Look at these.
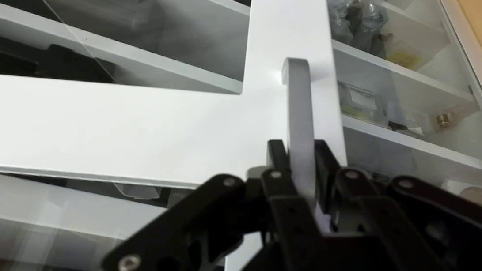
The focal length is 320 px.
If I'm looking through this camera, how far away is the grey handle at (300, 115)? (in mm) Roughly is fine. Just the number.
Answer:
166
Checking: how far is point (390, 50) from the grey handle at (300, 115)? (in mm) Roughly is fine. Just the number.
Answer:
983
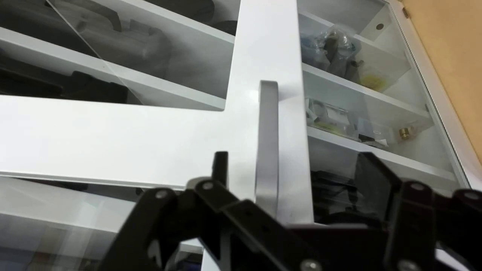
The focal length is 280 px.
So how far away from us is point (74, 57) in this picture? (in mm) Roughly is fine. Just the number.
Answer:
473
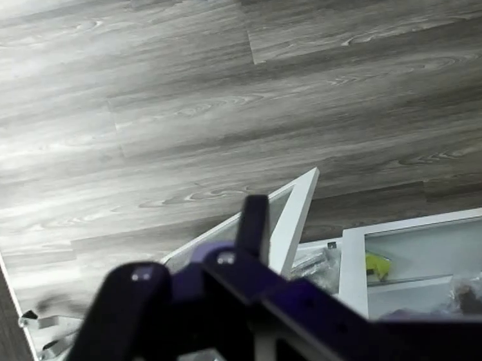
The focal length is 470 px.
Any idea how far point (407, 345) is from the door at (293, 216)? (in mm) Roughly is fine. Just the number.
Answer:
945
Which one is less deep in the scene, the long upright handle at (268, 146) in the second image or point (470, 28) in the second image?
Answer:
long upright handle at (268, 146) in the second image
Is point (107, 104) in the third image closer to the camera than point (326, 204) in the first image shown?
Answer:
Nope.
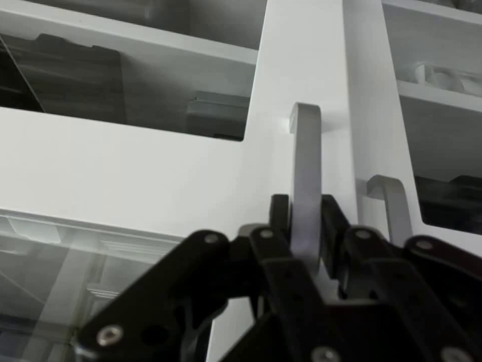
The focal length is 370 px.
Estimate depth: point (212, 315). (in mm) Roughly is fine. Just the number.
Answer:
121
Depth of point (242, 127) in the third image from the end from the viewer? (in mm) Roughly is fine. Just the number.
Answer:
202
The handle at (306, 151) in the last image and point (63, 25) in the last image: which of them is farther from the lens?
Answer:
point (63, 25) in the last image
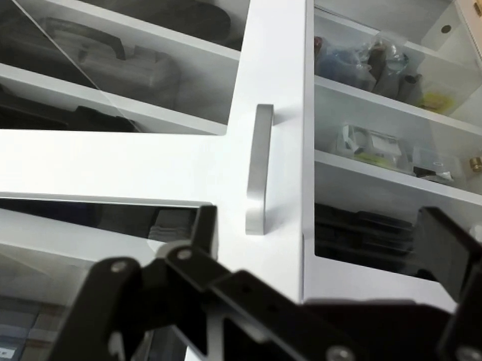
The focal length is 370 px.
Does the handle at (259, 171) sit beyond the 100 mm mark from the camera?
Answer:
Yep.
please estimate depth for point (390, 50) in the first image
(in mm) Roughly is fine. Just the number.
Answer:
1010
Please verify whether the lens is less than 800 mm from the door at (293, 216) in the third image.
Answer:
Nope.
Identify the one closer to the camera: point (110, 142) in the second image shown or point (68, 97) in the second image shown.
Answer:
point (110, 142) in the second image shown
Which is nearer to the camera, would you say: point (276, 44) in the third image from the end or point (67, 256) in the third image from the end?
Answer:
point (276, 44) in the third image from the end
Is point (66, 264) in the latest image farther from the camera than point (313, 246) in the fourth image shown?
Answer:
Yep.
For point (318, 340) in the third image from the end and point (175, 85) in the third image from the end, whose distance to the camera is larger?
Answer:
point (175, 85) in the third image from the end
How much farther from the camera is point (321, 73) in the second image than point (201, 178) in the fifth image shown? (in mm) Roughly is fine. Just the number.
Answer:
453
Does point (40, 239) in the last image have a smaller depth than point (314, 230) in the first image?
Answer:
Nope.
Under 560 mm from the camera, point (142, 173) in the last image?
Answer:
Yep.
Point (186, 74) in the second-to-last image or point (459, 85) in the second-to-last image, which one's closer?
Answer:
point (186, 74) in the second-to-last image
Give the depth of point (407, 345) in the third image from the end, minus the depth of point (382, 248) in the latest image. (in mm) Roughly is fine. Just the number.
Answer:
-648
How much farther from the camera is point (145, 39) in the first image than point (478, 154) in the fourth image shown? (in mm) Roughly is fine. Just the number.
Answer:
129
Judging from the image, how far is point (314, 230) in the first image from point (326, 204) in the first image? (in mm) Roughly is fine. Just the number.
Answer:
56
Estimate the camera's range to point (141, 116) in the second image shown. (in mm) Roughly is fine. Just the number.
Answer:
208
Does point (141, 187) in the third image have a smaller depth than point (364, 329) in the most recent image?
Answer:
Nope.
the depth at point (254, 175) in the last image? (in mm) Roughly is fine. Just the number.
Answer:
243
